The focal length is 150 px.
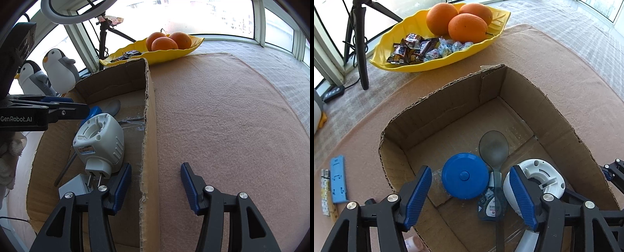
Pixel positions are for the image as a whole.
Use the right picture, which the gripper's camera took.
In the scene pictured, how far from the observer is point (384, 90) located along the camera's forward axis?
0.776ft

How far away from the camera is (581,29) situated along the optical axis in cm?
37.5

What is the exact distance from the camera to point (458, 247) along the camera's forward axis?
0.387 feet

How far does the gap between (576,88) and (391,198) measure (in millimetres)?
320

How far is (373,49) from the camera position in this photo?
27.8 cm

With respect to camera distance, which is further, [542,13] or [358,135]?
[542,13]

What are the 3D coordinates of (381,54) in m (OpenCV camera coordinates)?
(-0.161, -0.133, 0.224)

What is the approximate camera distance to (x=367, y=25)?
24.0 cm

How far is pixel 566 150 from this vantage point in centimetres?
14.8

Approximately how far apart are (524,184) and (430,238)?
8.6 cm

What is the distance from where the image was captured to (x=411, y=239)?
0.126 metres

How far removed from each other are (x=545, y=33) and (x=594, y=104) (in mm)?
232

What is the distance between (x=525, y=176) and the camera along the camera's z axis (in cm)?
9.6

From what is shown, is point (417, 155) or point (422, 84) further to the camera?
point (422, 84)

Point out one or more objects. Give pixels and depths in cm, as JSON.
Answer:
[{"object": "blue round lid", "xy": [465, 175], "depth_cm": 15.1}, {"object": "small dark packet", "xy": [491, 207], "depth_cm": 13.7}, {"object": "open cardboard box", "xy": [449, 113], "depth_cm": 18.2}, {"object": "grey translucent spoon", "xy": [494, 152], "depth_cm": 17.2}]

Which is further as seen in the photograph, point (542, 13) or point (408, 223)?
point (542, 13)

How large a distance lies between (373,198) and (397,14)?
40.6 cm

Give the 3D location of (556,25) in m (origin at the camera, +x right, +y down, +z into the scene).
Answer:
(0.290, -0.337, 0.358)
